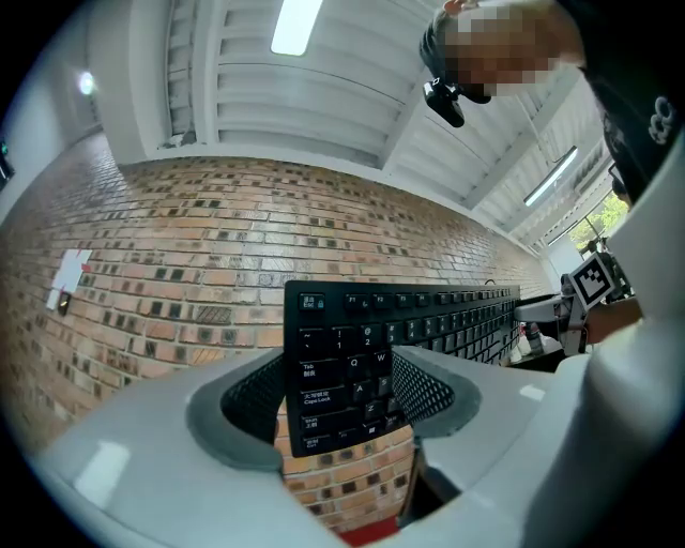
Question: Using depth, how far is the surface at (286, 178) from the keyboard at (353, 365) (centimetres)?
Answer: ~97.9 cm

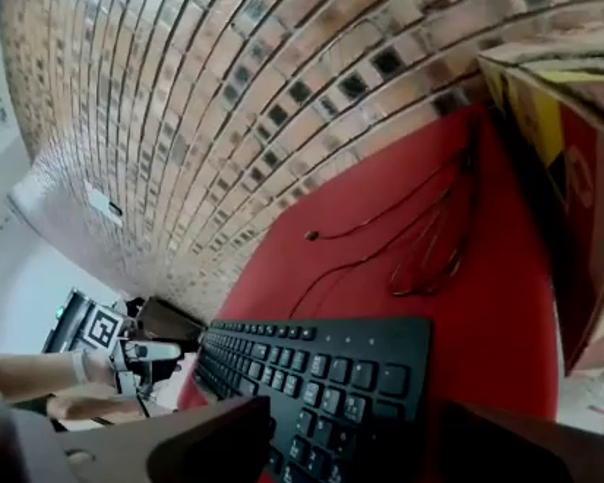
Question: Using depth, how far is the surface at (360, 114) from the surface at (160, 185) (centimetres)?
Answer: ~80.4 cm

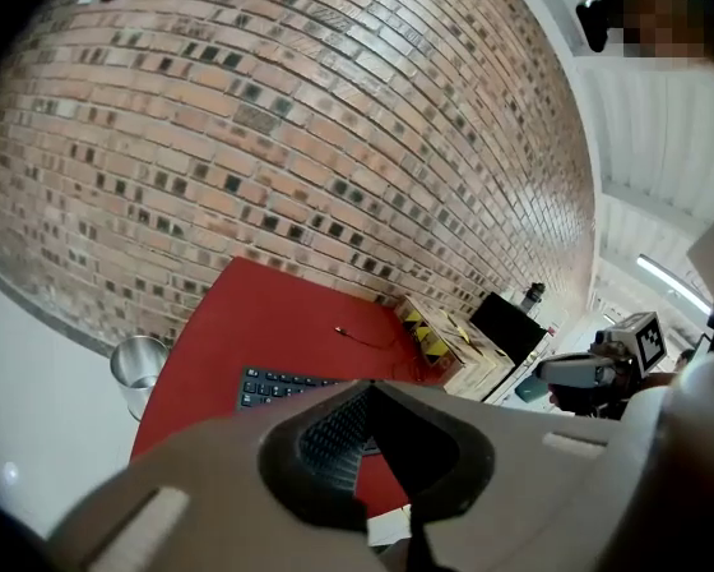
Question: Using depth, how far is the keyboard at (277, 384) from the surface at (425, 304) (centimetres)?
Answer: ~75.8 cm

